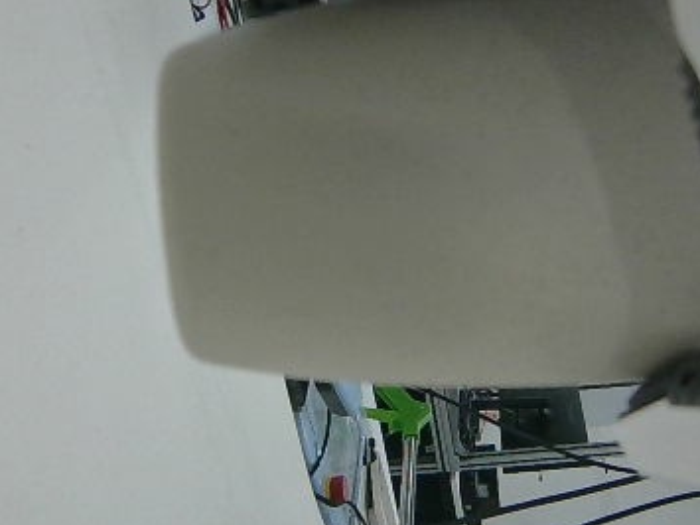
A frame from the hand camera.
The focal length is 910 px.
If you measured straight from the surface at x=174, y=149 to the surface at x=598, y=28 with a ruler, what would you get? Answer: roughly 6.2 cm
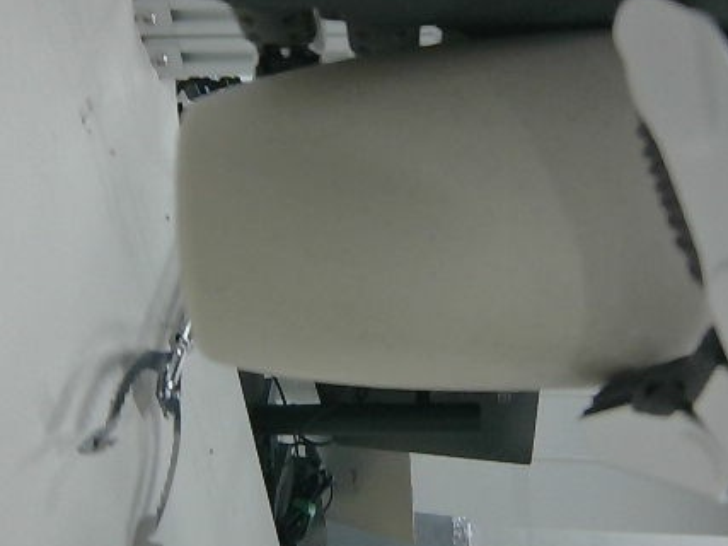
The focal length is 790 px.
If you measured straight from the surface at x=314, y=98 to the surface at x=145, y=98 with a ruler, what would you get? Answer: roughly 42.3 cm
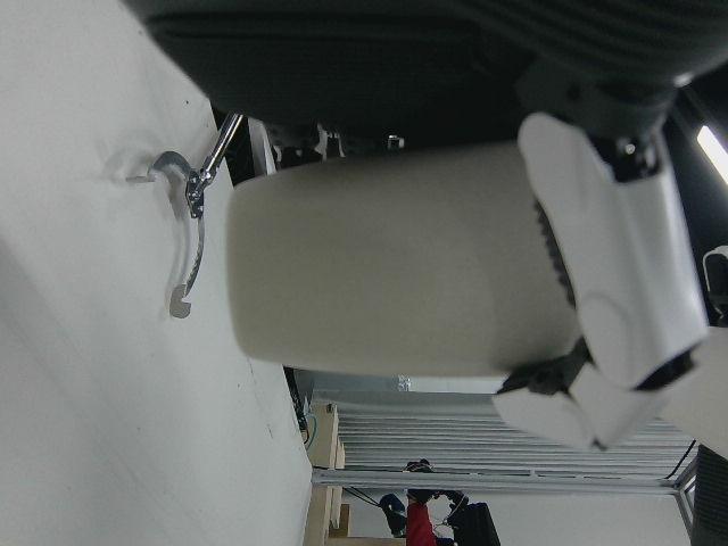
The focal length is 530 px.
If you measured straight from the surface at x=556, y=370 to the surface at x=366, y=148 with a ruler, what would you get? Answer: roughly 6.7 cm
